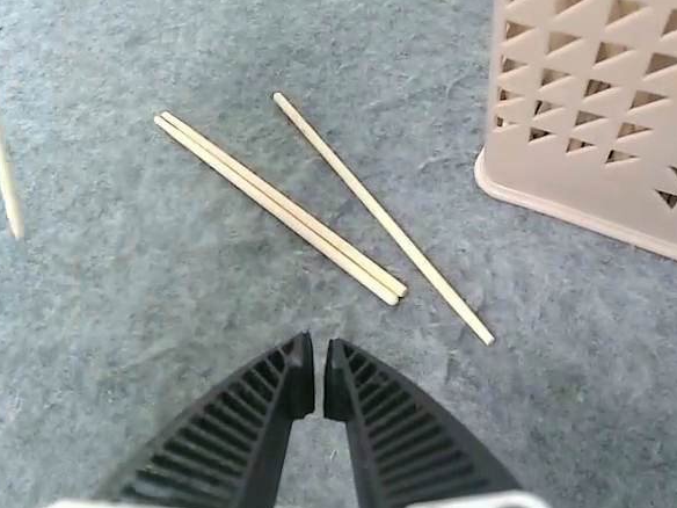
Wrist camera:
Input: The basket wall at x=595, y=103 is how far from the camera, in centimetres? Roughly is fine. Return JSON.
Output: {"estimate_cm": 19}
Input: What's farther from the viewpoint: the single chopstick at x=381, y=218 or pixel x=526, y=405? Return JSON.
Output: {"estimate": "single chopstick at x=381, y=218"}
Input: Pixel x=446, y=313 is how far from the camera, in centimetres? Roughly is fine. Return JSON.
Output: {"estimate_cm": 24}
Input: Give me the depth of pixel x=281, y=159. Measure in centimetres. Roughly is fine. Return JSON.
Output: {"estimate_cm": 30}
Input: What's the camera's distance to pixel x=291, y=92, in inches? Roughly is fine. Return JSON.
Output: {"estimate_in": 13}
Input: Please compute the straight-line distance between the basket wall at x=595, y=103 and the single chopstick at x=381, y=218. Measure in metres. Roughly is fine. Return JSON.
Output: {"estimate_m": 0.11}
